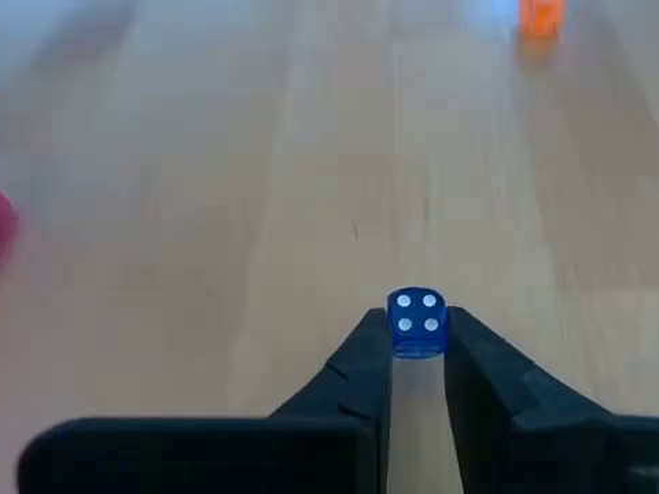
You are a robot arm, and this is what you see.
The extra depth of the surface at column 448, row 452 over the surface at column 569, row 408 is 61 millimeters.
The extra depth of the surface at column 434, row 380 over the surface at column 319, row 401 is 67 millimeters.
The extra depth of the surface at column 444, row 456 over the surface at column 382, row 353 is 39 millimeters.
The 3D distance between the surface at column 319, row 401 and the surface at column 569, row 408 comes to 35 millimeters.
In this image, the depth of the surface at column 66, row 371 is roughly 150 millimeters.
